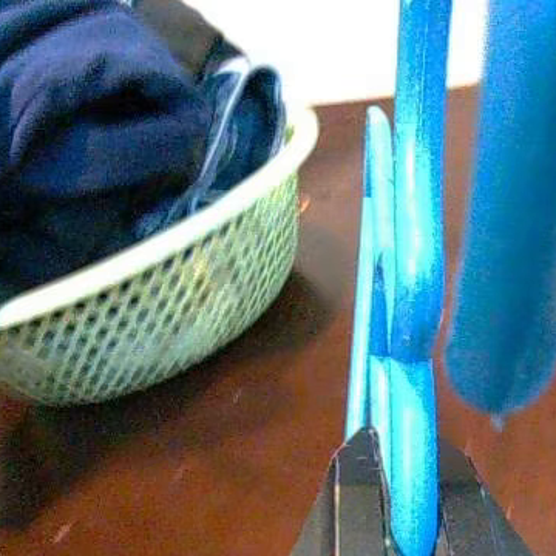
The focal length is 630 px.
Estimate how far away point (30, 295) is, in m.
0.26
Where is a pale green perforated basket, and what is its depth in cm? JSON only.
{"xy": [102, 332], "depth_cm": 29.0}
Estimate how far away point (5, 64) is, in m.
0.24
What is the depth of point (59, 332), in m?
0.28
